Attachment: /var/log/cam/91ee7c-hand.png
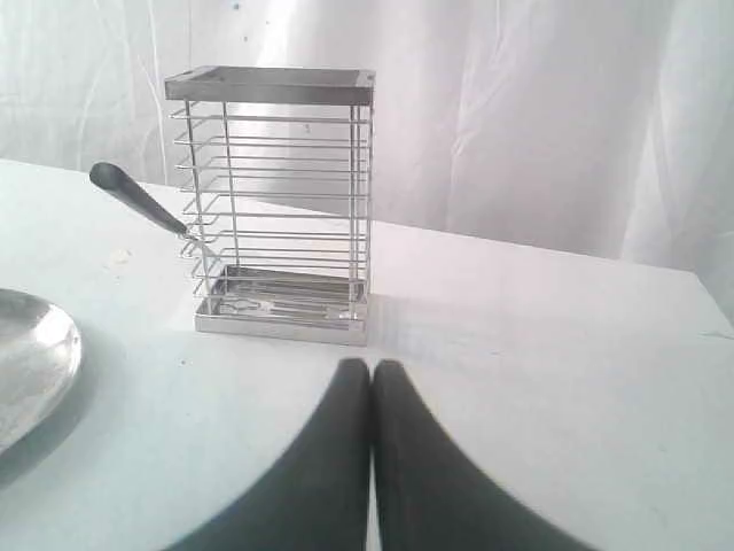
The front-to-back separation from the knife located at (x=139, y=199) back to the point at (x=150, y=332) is 11.1 centimeters.
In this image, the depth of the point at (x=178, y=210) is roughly 80.5 centimeters.
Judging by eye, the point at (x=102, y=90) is 91.5 centimeters from the camera.
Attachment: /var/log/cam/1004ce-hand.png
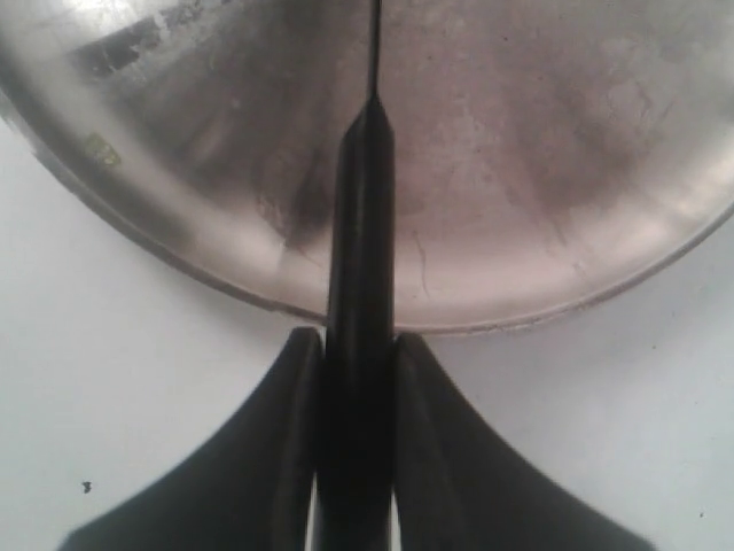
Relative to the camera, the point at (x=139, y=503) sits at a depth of 6.2 centimeters.
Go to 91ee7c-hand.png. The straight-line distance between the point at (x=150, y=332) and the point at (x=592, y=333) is 43.0 centimeters.
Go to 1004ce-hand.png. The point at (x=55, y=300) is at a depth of 15.4 centimeters.
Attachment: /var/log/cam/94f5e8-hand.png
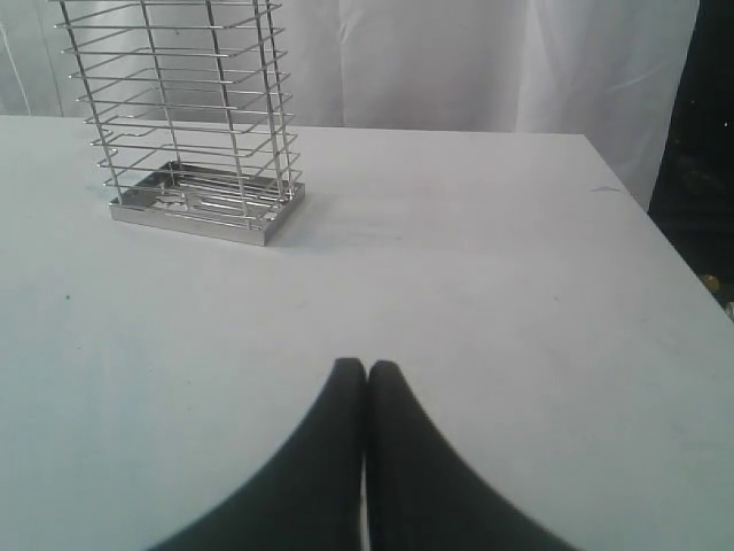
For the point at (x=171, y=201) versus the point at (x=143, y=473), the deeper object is the point at (x=171, y=201).
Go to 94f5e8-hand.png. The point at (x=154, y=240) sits 45.1 centimeters from the camera.
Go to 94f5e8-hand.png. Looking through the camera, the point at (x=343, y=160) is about 58.6 centimeters away.
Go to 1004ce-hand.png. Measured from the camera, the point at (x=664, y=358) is 18.9 centimeters away.
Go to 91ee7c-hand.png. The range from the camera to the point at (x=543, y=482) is 38.3 centimeters.
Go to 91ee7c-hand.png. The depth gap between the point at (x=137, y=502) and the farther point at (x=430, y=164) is 46.1 centimeters.
